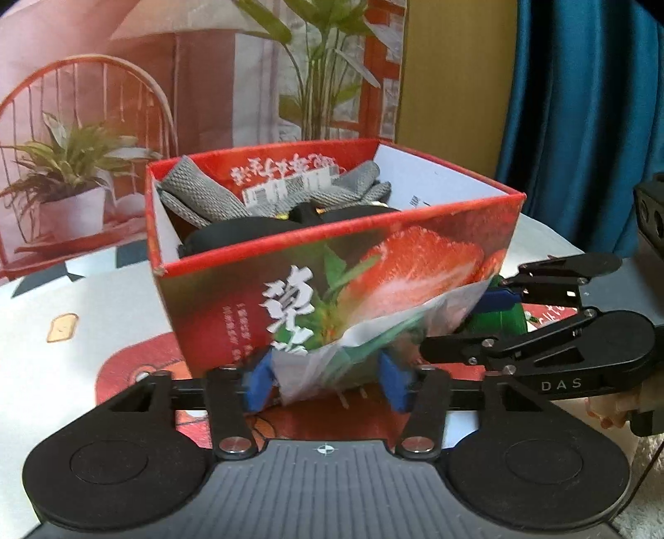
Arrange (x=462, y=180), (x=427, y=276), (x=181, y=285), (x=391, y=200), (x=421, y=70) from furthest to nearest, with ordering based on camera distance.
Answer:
1. (x=421, y=70)
2. (x=391, y=200)
3. (x=462, y=180)
4. (x=427, y=276)
5. (x=181, y=285)

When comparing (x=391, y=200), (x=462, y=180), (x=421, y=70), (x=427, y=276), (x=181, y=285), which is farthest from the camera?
(x=421, y=70)

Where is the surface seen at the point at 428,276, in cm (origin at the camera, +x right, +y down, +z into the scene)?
(6.7, 0.2, 20.6)

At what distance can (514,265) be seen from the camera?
1.223ft

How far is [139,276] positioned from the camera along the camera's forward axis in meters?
0.309

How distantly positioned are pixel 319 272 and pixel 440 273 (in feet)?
0.340

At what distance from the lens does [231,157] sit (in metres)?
0.300

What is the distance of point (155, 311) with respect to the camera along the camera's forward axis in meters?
0.263

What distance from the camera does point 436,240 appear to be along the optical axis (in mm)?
190

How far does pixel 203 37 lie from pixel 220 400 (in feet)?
1.790

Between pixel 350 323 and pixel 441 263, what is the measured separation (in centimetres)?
7.9

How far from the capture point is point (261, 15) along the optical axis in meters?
0.391

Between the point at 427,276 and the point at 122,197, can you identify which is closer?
the point at 427,276

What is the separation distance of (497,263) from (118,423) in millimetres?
303

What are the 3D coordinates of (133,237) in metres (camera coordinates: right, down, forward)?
(-0.363, -0.067, 0.488)

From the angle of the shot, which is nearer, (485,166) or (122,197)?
(122,197)

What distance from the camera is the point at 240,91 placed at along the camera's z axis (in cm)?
46.3

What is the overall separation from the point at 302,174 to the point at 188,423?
287mm

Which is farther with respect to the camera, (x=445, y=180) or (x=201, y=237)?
(x=445, y=180)

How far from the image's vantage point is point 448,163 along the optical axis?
30.6 cm

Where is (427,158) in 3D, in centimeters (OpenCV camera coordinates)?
(11.2, -13.3, 32.9)

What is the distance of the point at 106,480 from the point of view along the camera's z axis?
37 millimetres

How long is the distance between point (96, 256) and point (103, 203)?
0.467 ft
